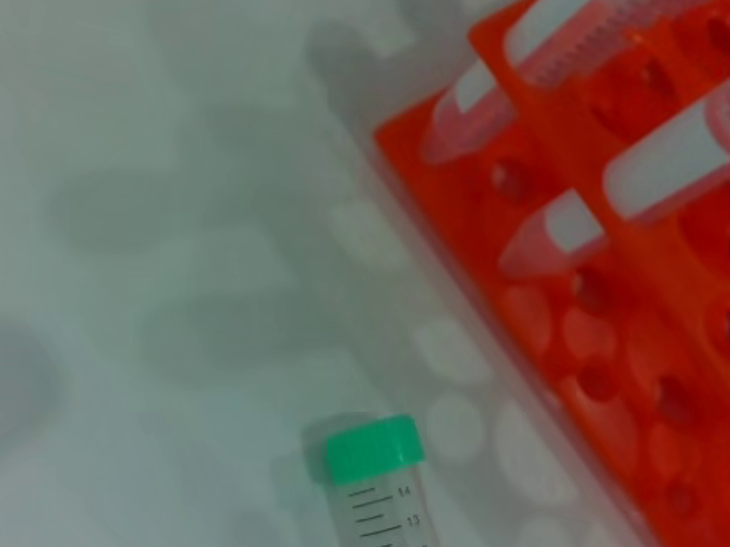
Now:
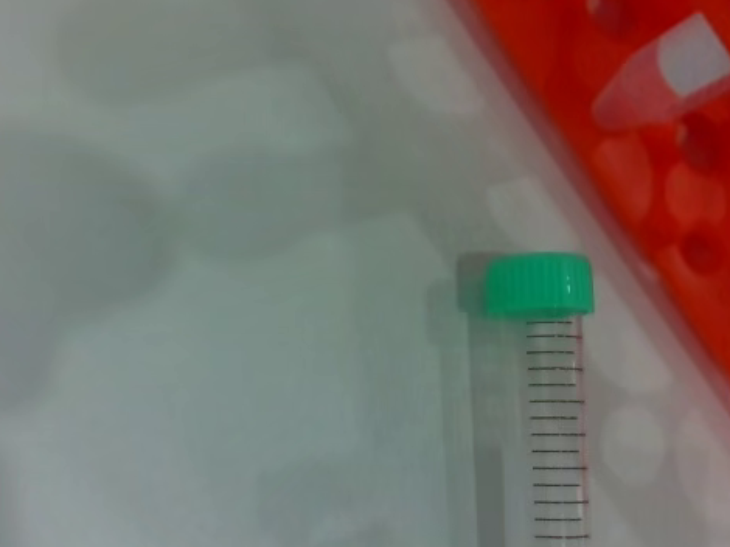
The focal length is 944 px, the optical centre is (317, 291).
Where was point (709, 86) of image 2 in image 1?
[586, 244]
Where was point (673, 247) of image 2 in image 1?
[572, 378]
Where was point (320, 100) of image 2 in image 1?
[271, 253]
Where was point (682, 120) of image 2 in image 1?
[577, 271]
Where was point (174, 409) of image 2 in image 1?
[142, 519]
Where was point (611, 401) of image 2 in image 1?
[525, 514]
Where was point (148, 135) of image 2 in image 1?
[124, 283]
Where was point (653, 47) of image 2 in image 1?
[541, 213]
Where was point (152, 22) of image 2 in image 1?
[131, 190]
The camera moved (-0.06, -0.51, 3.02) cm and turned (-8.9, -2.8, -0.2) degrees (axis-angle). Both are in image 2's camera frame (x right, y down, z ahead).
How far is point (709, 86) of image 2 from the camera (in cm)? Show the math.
Same point in image 1: (586, 244)
Lens distortion: small
Corrected for the turn = (586, 244) rotated by (8.9, 2.8, 0.2) degrees = (643, 94)
Parallax in x = 643 − 709 = -66 px
Pixels from centre = 643 − 317 = 326 px
Depth = (focal length × move right − pixels from centre × move ahead) ÷ parallax = (944 × (-0.06) − 326 × 3.02) ÷ (-66) = (-56.64 − 984.52) ÷ (-66) = -1041.16 ÷ (-66) = 15.8 cm
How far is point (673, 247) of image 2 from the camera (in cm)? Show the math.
Same point in image 1: (572, 378)
Lens distortion: small
Corrected for the turn = (572, 378) rotated by (8.9, 2.8, 0.2) degrees = (622, 232)
Parallax in x = 622 − 673 = -51 px
Pixels from centre = 622 − 317 = 305 px
Depth = (focal length × move right − pixels from centre × move ahead) ÷ parallax = (944 × (-0.06) − 305 × 3.02) ÷ (-51) = (-56.64 − 921.1) ÷ (-51) = -977.74 ÷ (-51) = 19.2 cm
